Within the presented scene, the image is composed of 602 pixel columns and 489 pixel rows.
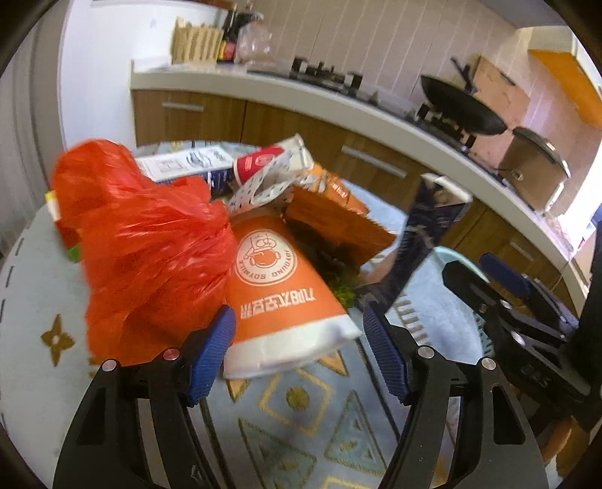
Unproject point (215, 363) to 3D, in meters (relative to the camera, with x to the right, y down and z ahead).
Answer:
(-0.036, 0.048, 0.084)

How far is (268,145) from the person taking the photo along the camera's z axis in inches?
18.84

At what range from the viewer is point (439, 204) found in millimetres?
130

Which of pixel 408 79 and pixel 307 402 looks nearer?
pixel 307 402

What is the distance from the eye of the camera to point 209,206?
97 millimetres

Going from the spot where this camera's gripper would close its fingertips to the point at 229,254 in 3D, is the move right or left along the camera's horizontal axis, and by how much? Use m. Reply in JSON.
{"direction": "left", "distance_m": 0.035}

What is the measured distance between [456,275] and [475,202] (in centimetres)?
43.2

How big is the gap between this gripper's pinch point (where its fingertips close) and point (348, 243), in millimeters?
58

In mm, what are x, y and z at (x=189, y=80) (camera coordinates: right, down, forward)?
(-258, -390, 382)

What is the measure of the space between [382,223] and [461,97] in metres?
0.465

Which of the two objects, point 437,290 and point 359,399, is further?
point 437,290

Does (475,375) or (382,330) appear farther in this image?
(382,330)

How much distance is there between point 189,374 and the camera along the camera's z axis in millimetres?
63

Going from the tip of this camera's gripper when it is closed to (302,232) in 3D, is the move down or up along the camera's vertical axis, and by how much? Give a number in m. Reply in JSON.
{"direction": "up", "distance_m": 0.048}

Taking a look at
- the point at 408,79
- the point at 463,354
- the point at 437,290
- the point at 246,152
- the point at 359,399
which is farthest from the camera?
the point at 408,79

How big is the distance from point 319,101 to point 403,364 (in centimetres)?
44.0

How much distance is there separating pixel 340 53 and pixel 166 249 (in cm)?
101.5

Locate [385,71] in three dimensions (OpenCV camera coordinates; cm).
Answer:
(34.1, -71.5, 68.1)

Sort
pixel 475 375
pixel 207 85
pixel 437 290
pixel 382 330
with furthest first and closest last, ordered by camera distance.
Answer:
pixel 207 85 > pixel 437 290 > pixel 382 330 > pixel 475 375

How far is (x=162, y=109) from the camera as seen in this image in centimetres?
45.1

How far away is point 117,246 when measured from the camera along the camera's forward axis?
6.5 cm

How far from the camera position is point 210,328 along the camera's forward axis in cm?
8.9

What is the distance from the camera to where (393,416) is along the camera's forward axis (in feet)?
0.463

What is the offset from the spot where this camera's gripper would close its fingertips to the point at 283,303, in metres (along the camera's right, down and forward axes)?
(-0.010, -0.003, 0.003)

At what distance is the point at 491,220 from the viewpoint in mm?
418

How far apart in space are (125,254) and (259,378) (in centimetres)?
12.3

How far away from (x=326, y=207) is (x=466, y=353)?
0.243 metres
